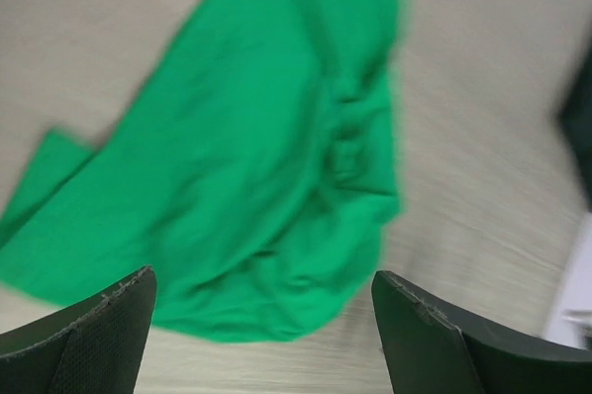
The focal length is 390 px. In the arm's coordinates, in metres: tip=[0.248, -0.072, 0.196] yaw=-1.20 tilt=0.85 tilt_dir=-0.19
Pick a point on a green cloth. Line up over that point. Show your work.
Green cloth: at (243, 179)
Going straight down, the gripper lands at: (147, 215)
Error right in the picture ≈ 0.083 m
Error up in the picture ≈ 0.025 m
Picture right, in the arm's axes = (cos(yaw), sin(yaw)) = (cos(-1.20), sin(-1.20)) = (0.362, -0.932)
Picture up, in the arm's axes = (-sin(yaw), cos(yaw)) = (0.932, 0.362)
Move = error right × picture right + error up × picture up = 0.083 × (0.362, -0.932) + 0.025 × (0.932, 0.362) = (0.053, -0.068) m
New position = tip + move = (0.248, -0.072) + (0.053, -0.068) = (0.301, -0.140) m
Distance to move = √(0.053² + (-0.068)²) = 0.086 m
Lined up before the move (within 0.02 m)? 0.086 ≥ 0.02, so no
